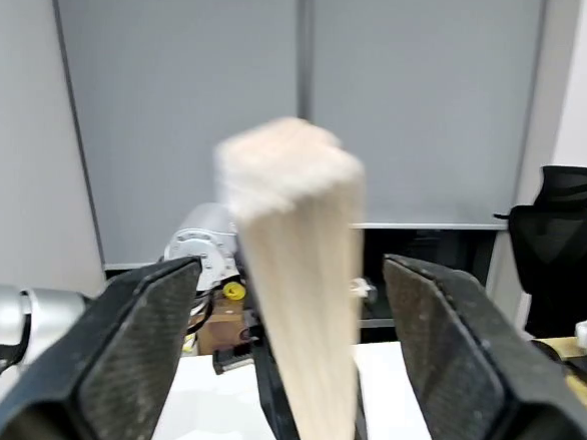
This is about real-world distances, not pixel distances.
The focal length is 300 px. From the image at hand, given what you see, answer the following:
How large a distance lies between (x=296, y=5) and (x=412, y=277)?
151.0 centimetres

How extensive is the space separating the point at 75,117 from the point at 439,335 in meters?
1.617

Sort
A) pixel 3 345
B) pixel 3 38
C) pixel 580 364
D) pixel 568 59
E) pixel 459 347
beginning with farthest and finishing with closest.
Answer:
pixel 568 59, pixel 3 38, pixel 580 364, pixel 3 345, pixel 459 347

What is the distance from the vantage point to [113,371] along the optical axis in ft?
0.189

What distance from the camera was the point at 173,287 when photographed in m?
0.080

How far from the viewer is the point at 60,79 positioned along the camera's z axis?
3.958ft

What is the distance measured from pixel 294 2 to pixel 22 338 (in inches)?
56.83

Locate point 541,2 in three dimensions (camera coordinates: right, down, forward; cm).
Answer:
(108.4, -94.8, 138.9)

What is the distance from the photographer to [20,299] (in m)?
0.288

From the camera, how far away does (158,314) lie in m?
0.072

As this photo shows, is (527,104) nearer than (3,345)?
No

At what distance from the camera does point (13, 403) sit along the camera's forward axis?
0.045m

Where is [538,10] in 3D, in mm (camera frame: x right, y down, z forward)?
(1074, -916, 1395)

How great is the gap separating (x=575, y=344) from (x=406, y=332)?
82.7 centimetres

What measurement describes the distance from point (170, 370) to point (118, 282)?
0.091 feet

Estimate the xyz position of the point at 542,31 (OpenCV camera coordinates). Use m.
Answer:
(1.109, -0.836, 1.415)

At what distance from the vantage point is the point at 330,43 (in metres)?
1.355

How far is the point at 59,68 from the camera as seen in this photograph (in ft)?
3.954

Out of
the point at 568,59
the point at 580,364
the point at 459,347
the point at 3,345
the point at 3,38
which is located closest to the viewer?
the point at 459,347

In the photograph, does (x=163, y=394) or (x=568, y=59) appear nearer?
(x=163, y=394)

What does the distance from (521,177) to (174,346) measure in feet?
6.160

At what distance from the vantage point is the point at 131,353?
0.062m

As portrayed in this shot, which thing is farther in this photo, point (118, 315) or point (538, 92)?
point (538, 92)
